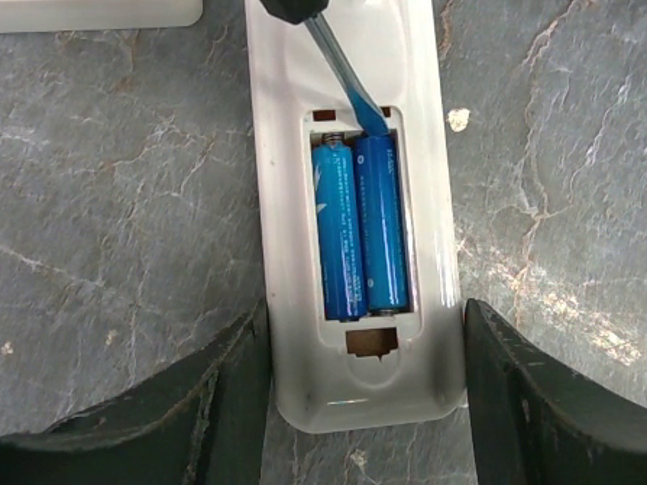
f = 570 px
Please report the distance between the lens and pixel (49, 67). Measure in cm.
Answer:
About 16.1 cm.
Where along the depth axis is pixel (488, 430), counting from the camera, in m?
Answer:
About 0.115 m.
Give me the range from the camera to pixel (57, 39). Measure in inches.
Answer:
About 6.4 in.
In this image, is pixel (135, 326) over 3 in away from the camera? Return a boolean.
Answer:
True
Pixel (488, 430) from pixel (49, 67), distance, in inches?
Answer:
About 5.8 in.
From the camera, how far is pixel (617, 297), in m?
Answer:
About 0.155 m.
